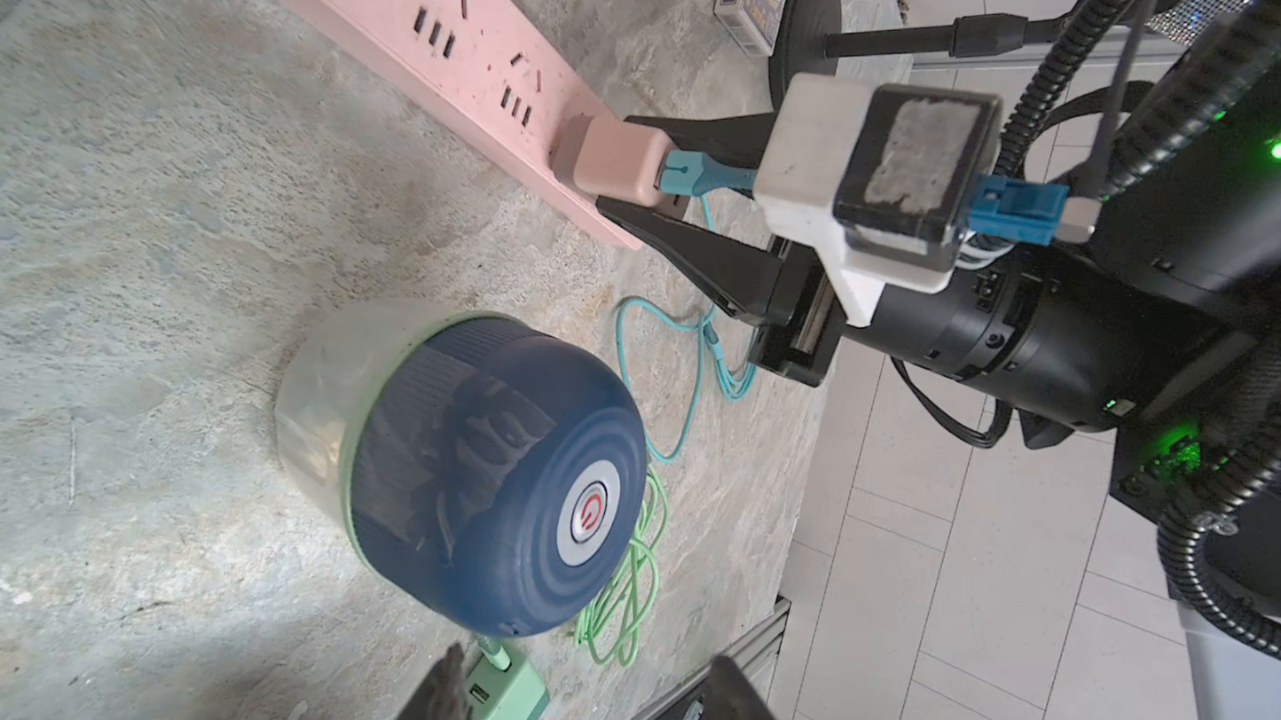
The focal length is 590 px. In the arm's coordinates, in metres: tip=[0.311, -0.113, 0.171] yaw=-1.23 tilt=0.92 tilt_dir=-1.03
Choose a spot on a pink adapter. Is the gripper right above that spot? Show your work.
Pink adapter: at (609, 159)
Going straight down, the gripper lands at: (191, 412)
Offset right in the image ~ 0.153 m
Offset up in the image ~ 0.068 m
Image right, in the arm's axes = (cos(yaw), sin(yaw)) = (cos(-1.23), sin(-1.23)) = (0.334, -0.942)
Image up, in the arm's axes = (-sin(yaw), cos(yaw)) = (0.942, 0.334)
Move = offset right * image right + offset up * image up = 0.153 * (0.334, -0.942) + 0.068 * (0.942, 0.334) = (0.115, -0.121) m
Target = tip + move = (0.311, -0.113) + (0.115, -0.121) = (0.426, -0.234) m
Length of the move = sqrt(0.115**2 + (-0.121)**2) = 0.167 m
Lined up (within 0.02 m)? 0.167 >= 0.02, so no
